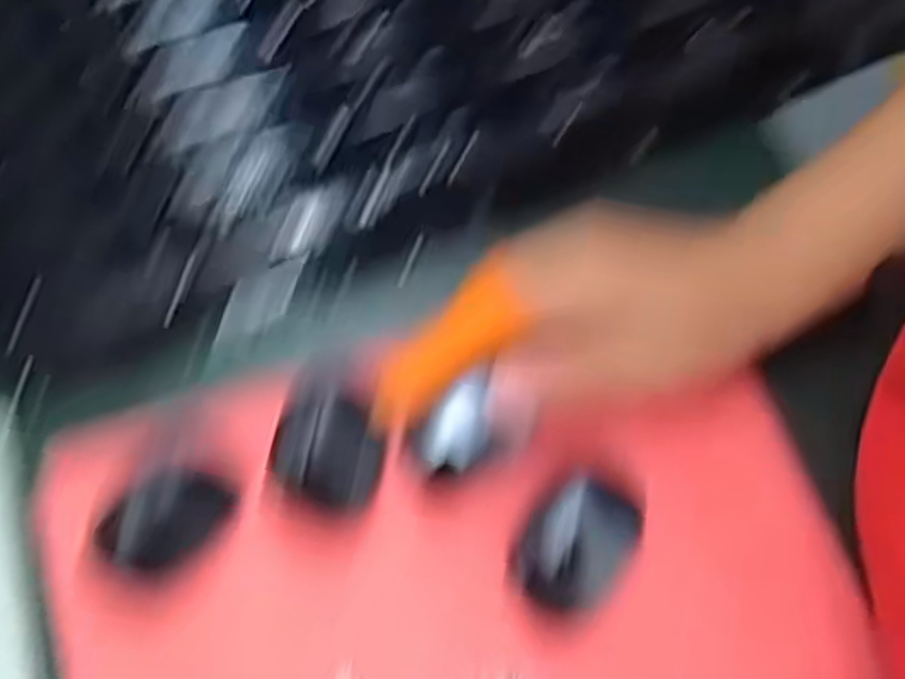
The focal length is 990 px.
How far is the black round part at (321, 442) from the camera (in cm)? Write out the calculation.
Opposite edges: (327, 384), (327, 516)
True size ≈ 4.7 cm
Apparent size = 516 − 384 = 132 px
Distance = focal length × true size ÷ apparent size = 990 × 4.7 ÷ 132 = 35.2 cm
